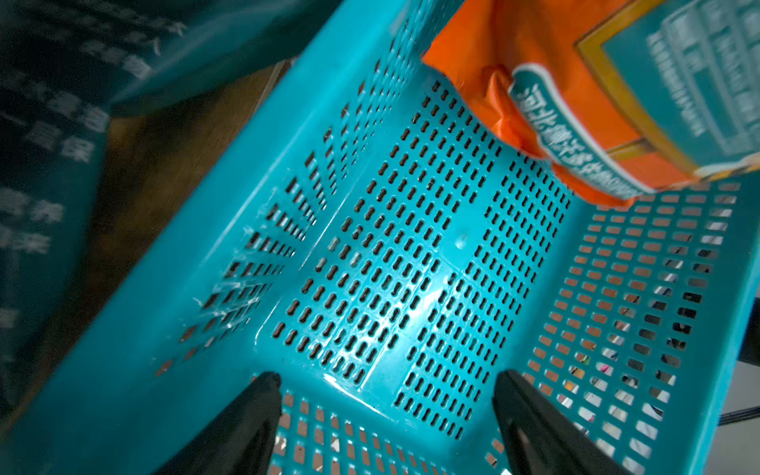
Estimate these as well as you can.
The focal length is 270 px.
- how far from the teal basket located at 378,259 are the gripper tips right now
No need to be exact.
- 98 mm
